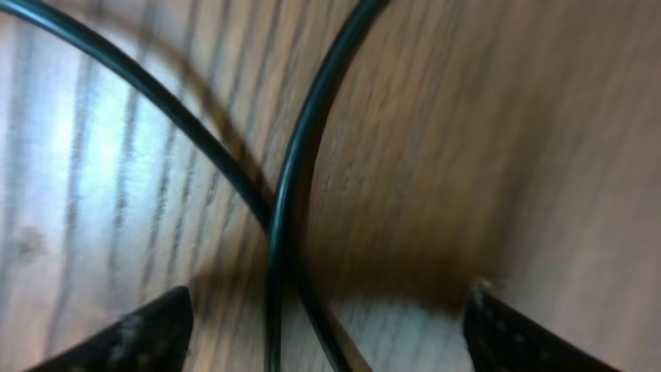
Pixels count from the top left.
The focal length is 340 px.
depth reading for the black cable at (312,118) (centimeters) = 8
